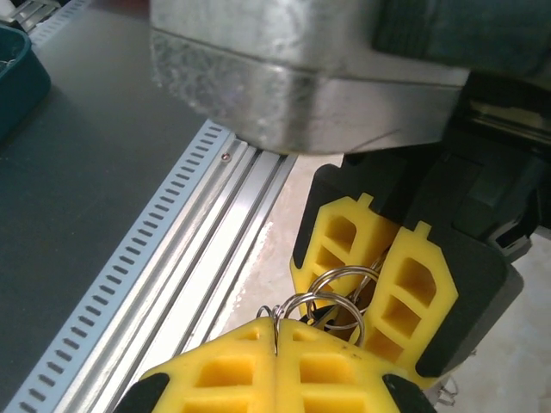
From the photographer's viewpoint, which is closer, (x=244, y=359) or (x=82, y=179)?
(x=244, y=359)

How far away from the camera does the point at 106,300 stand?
324mm

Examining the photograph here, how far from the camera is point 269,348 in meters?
0.07

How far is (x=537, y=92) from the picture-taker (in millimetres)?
71

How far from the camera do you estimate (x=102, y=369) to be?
0.29 m

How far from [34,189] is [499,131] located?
1.508ft

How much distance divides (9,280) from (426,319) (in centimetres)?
40.3

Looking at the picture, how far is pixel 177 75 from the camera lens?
2.02 inches

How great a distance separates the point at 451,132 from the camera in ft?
0.26

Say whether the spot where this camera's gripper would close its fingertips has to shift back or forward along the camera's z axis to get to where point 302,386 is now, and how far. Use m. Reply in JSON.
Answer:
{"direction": "back", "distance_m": 0.033}

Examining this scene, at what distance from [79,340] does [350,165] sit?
31.9cm

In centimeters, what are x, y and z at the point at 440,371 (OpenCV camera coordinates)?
(4.1, 4.0, 8.3)

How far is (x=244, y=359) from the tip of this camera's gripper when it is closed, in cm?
2.4

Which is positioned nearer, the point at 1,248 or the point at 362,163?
the point at 362,163

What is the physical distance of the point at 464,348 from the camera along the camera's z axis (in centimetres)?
8.4

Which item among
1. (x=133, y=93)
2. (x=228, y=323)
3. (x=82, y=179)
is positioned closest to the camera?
(x=228, y=323)

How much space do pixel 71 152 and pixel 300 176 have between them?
287 mm

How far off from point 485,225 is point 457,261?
0.40 inches

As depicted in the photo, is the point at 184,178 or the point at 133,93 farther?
the point at 133,93

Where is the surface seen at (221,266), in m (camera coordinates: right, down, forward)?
(-0.053, 0.055, 0.334)

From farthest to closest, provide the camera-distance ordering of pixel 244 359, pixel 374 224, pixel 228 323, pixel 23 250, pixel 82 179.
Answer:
pixel 82 179, pixel 23 250, pixel 228 323, pixel 374 224, pixel 244 359

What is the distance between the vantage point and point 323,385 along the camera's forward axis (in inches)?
2.36

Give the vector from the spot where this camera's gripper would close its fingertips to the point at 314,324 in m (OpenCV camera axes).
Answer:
(0.011, 0.000, 0.009)

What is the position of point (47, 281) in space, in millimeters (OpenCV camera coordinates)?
(-229, 72, 337)

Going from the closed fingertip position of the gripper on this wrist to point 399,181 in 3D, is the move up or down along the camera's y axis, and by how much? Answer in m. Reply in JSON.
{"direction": "up", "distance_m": 0.043}

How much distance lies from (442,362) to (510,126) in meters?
0.06

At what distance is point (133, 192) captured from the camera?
0.38 meters
